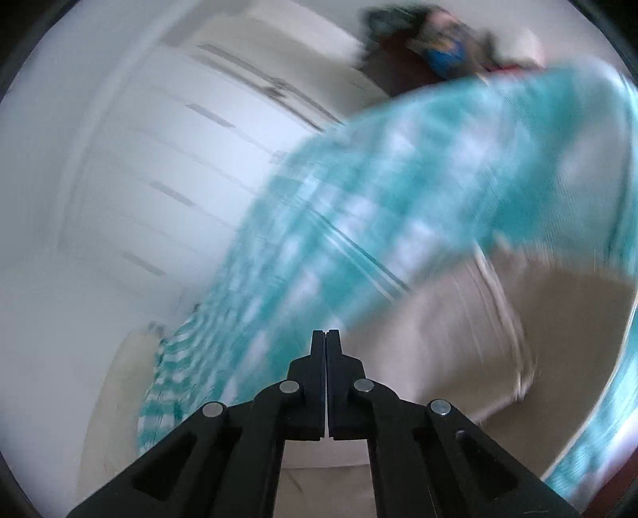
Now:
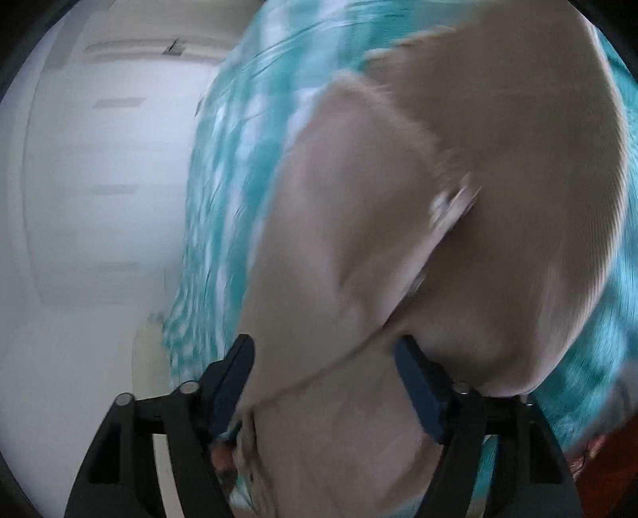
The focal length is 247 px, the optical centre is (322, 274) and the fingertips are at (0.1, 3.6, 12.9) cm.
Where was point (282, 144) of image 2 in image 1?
[386, 266]
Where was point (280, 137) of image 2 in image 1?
[384, 258]
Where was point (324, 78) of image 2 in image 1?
[444, 227]
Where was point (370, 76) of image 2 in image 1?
[491, 261]
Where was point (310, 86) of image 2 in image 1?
[426, 223]
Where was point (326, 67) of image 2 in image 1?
[447, 215]
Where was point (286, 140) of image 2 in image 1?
[391, 265]
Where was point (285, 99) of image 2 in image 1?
[396, 221]
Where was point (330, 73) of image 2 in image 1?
[451, 225]
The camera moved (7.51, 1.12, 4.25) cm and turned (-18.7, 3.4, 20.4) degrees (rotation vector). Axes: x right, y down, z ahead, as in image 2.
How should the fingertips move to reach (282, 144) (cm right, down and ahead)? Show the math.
Match in image 1: (386, 266)
Lens distortion: too large to triangulate
Depth by eye ≈ 22.8 cm
Right of the camera ≈ -4.2 cm
Down from the camera ≈ -13.5 cm
Offset = (right, down, depth) − fingertips = (-4.2, -13.5, 22.8) − (0.1, 3.6, 12.9) = (-4.3, -17.1, 9.9) cm
Between the fingers? no
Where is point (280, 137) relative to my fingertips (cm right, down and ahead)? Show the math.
Match in image 1: (384, 258)
Lens distortion: too large to triangulate
Depth by eye ≈ 23.1 cm
Right of the camera ≈ -4.5 cm
Down from the camera ≈ -14.6 cm
Offset = (right, down, depth) − fingertips = (-4.5, -14.6, 23.1) − (0.1, 3.6, 12.9) = (-4.6, -18.2, 10.2) cm
Between the fingers? no
